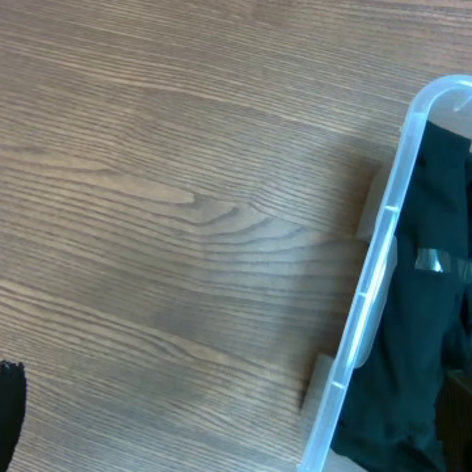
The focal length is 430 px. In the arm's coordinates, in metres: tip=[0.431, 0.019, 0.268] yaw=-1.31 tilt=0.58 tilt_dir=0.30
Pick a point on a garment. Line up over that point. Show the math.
Garment: at (451, 315)
Spot straight below the gripper: (232, 314)
Error right in the image ≈ 0.133 m
Error up in the image ≈ 0.008 m
Image right, in the arm's axes = (cos(yaw), sin(yaw)) = (cos(-1.31), sin(-1.31)) = (0.258, -0.966)
Image up, in the arm's axes = (-sin(yaw), cos(yaw)) = (0.966, 0.258)
Move = error right * image right + error up * image up = 0.133 * (0.258, -0.966) + 0.008 * (0.966, 0.258) = (0.042, -0.126) m
New position = tip + move = (0.431, 0.019) + (0.042, -0.126) = (0.473, -0.107) m
Length of the move = sqrt(0.042^2 + (-0.126)^2) = 0.133 m
Already lined up (within 0.02 m)? 0.133 >= 0.02, so no
